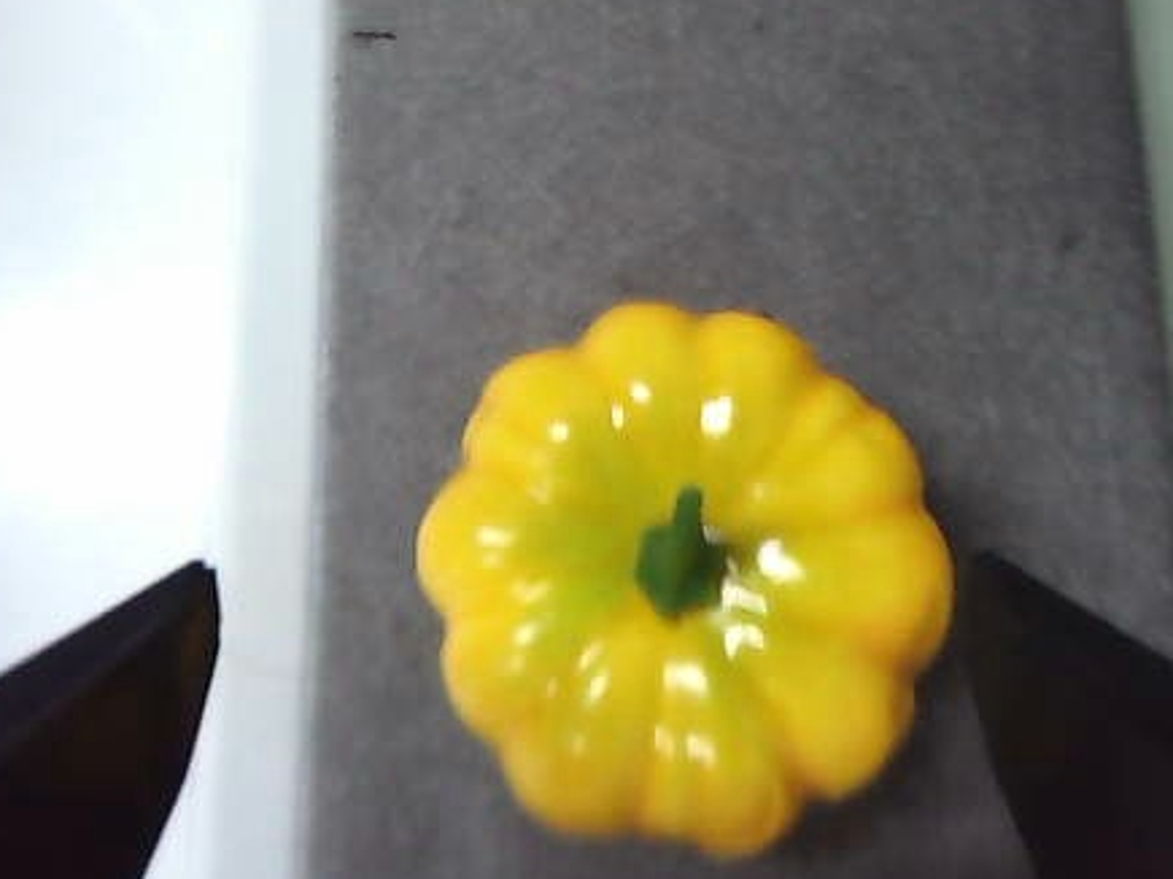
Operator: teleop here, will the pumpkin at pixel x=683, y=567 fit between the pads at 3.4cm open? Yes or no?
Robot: No.
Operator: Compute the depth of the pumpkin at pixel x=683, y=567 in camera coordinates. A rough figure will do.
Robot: ~17cm.
